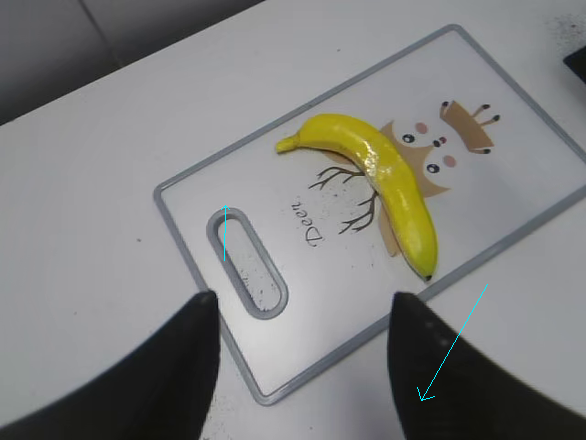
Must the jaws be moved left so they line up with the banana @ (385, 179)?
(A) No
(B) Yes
A
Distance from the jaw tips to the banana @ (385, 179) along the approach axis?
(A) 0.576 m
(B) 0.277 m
B
